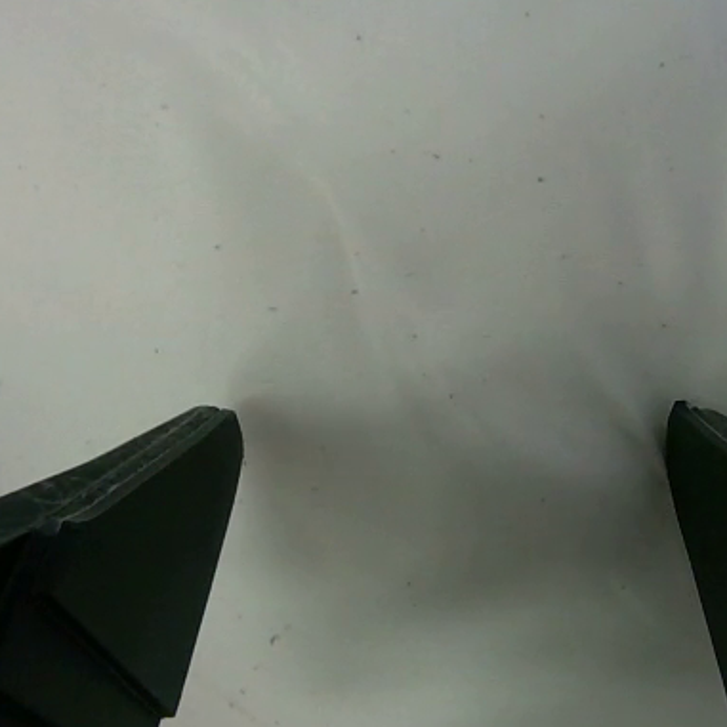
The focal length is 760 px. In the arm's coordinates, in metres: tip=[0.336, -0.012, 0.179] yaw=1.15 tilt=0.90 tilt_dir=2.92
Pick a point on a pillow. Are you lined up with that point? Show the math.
Pillow: pixel (456, 153)
Where the gripper would land if it went straight down: (438, 417)
Gap right in the image: about 0.005 m
Gap up in the image: about 0.050 m
Image right, in the arm's axes = (cos(yaw), sin(yaw)) = (cos(1.15), sin(1.15)) = (0.408, 0.913)
Image up, in the arm's axes = (-sin(yaw), cos(yaw)) = (-0.913, 0.408)
Move = gap right * image right + gap up * image up = 0.005 * (0.408, 0.913) + 0.050 * (-0.913, 0.408) = (-0.044, 0.025) m
New position = tip + move = (0.336, -0.012) + (-0.044, 0.025) = (0.292, 0.013) m
Length of the move = sqrt((-0.044)^2 + 0.025^2) = 0.051 m
Lined up (within 0.02 m)? 0.051 >= 0.02, so no
